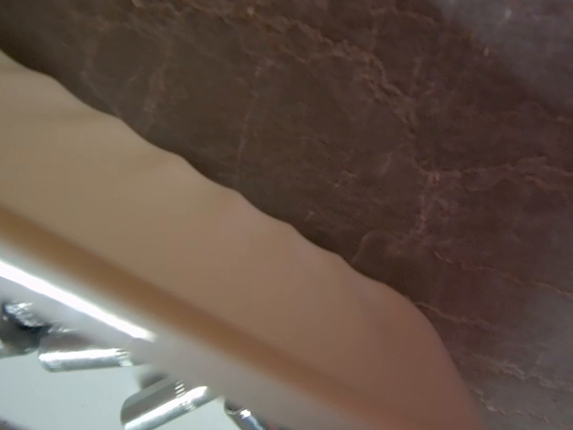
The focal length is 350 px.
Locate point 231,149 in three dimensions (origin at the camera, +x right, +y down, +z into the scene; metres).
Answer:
(-0.014, -0.016, 0.098)

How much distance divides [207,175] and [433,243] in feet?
0.219

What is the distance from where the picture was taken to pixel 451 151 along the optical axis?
0.091 m

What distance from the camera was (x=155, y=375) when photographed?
4.95 inches

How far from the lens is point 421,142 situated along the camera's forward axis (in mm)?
91

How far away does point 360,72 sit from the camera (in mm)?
88

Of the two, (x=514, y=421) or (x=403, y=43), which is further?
(x=514, y=421)

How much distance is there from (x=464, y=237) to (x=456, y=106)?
0.118ft

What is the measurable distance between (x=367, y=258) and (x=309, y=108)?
0.143 ft

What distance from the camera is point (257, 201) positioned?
0.102 m

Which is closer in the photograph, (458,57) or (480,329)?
(458,57)

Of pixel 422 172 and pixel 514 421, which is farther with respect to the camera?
pixel 514 421

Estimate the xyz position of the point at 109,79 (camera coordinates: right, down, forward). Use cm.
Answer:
(-4.2, -3.1, 9.6)

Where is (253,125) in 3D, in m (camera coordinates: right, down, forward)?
(-0.008, -0.022, 0.095)

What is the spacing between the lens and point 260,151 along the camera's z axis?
97mm

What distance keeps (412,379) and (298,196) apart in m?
0.053

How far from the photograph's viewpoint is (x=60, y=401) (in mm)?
134

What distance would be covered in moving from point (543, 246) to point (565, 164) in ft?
0.079

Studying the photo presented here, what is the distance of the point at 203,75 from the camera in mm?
93

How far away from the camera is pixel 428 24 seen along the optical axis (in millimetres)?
82

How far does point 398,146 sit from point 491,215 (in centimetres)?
3.4
